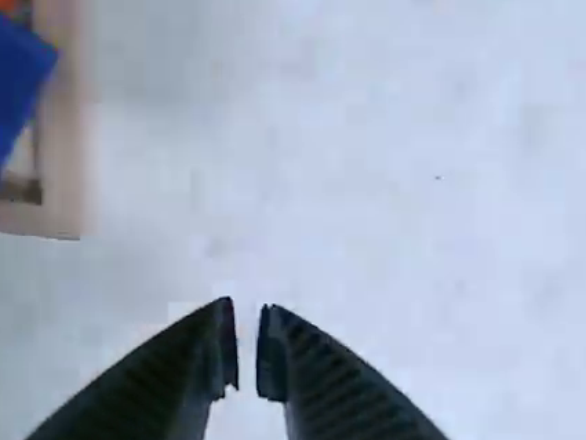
Tell me how far into the scene the spot at pixel (568, 417) sits, measured from the camera. (in centimetres)
19.8
Compute the depth of the spot at pixel (379, 184) in camera coordinates. (in centimetres)
16.0
Checking: how far is the spot at pixel (7, 304) from my camera right now (centimetres)?
18.0
Quick one: depth of the spot at pixel (564, 174) (centimetres)?
15.9
Which is nearer to us in this shot, the spot at pixel (232, 66) or the spot at pixel (235, 290)?
spot at pixel (232, 66)
